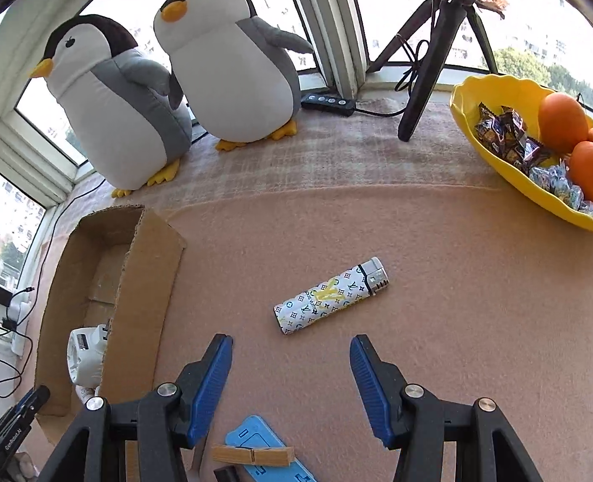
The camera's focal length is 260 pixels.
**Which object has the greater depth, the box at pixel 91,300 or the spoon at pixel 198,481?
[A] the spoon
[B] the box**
B

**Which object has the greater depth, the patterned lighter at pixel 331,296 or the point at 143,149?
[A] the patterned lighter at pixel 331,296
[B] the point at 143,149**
B

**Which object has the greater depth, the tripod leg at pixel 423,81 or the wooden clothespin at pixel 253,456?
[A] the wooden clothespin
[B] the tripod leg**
B

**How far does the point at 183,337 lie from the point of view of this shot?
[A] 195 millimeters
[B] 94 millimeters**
A

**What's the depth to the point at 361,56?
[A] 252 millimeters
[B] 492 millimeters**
A

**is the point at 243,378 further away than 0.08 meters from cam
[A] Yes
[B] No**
A

